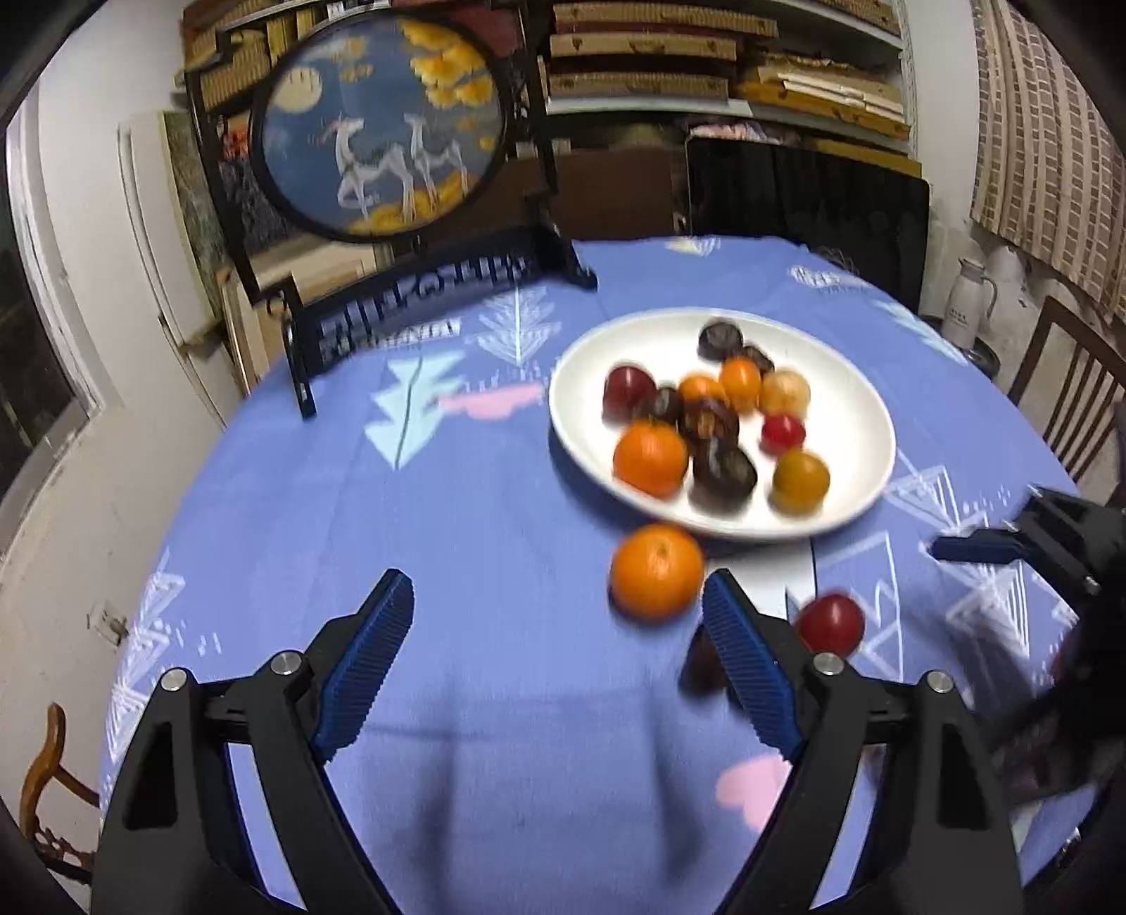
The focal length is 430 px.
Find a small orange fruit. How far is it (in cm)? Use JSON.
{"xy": [659, 564], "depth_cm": 19.1}
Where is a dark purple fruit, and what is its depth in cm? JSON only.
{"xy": [721, 341], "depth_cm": 34.6}
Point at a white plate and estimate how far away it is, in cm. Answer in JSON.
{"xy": [850, 430], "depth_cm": 27.3}
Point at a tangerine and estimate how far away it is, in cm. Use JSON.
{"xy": [740, 376], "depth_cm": 29.0}
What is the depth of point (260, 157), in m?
0.274
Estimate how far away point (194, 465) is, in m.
1.000
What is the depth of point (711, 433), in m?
0.258
